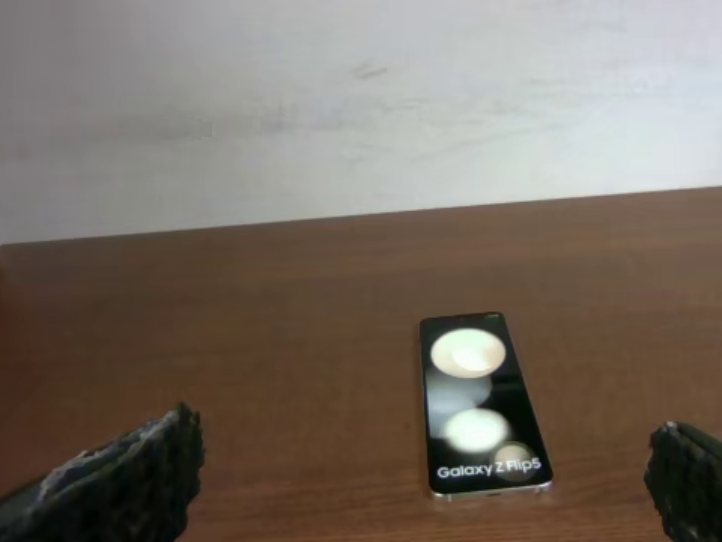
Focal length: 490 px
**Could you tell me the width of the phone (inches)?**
2.8 inches

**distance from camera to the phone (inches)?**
11.9 inches

